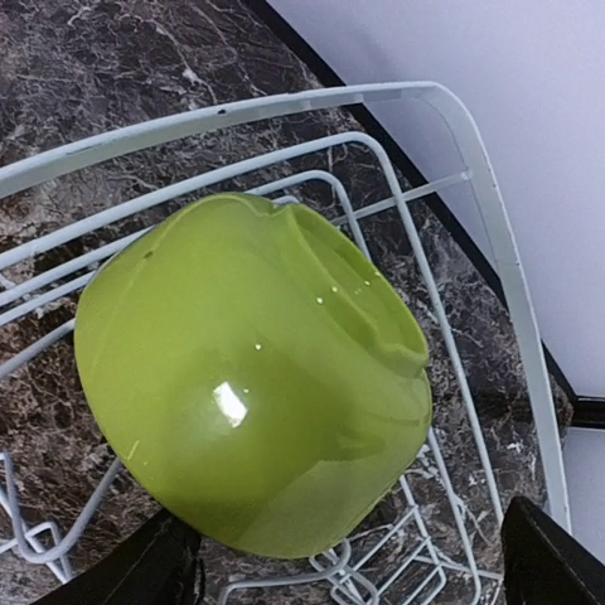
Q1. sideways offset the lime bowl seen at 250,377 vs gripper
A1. Left: 21 mm.

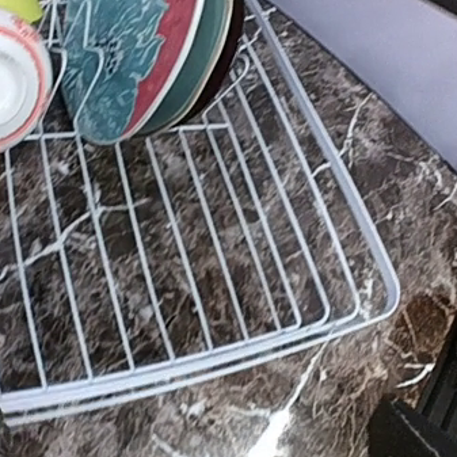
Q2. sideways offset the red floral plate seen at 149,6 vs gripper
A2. Left: 26 mm.

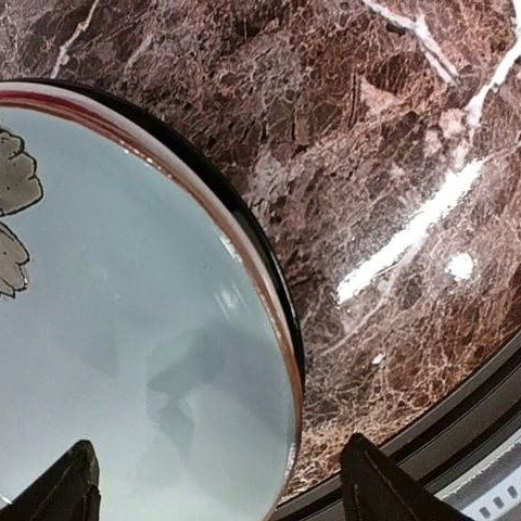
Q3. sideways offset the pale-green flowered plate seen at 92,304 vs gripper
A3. Left: 41 mm.

